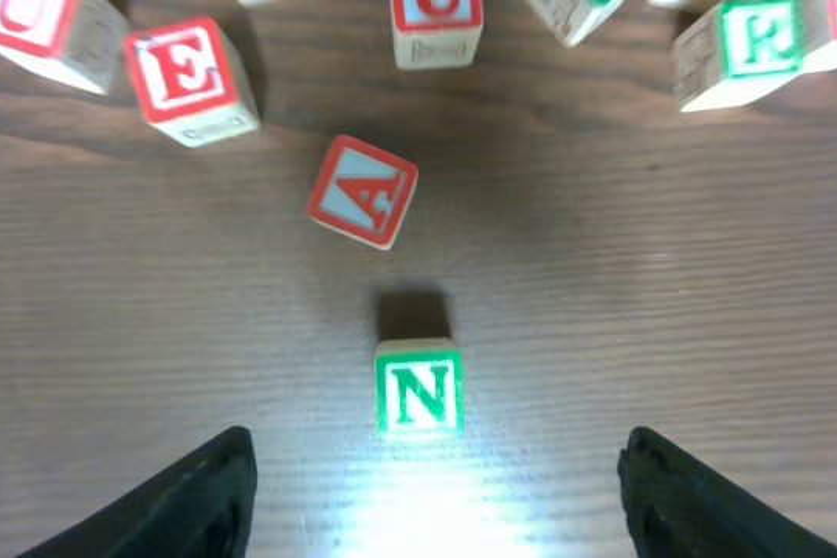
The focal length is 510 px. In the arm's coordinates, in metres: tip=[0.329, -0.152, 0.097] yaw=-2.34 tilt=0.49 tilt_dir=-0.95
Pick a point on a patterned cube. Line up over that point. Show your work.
Patterned cube: at (419, 363)
Where the gripper would land: (411, 384)
Error right in the picture ~ 0.003 m
Error up in the picture ~ 0.007 m
Picture right, in the arm's axes = (cos(yaw), sin(yaw)) = (cos(-2.34), sin(-2.34)) = (-0.696, -0.718)
Picture up, in the arm's axes = (-sin(yaw), cos(yaw)) = (0.718, -0.696)
Move = error right * picture right + error up * picture up = 0.003 * (-0.696, -0.718) + 0.007 * (0.718, -0.696) = (0.003, -0.007) m
Target = tip + move = (0.329, -0.152) + (0.003, -0.007) = (0.332, -0.159) m
Length of the move = sqrt(0.003**2 + (-0.007)**2) = 0.008 m
Lined up before moving (within 0.02 m)? 0.008 < 0.02, so yes
